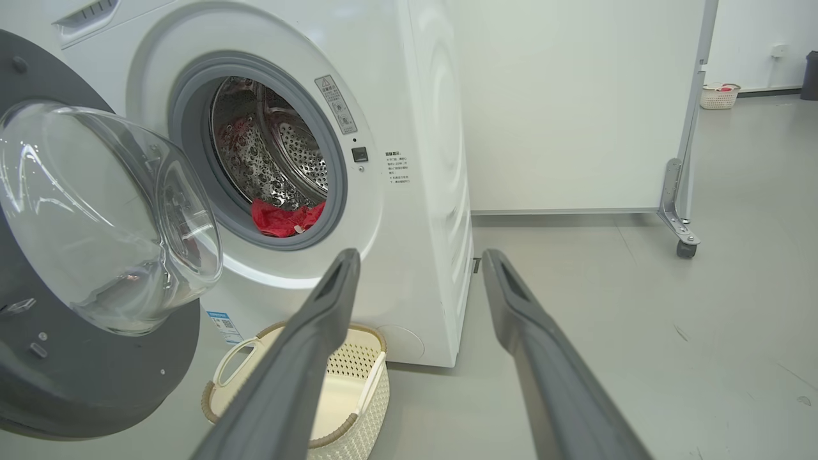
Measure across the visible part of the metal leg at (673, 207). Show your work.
Real size ≈ 24.9 cm
Opposite edges: (665, 169), (685, 257)
Size in pixels = sqrt((685 - 665)^2 + (257 - 169)^2) = 90 px
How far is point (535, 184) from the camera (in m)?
0.952
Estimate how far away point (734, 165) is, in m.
1.226
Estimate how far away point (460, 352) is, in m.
0.680
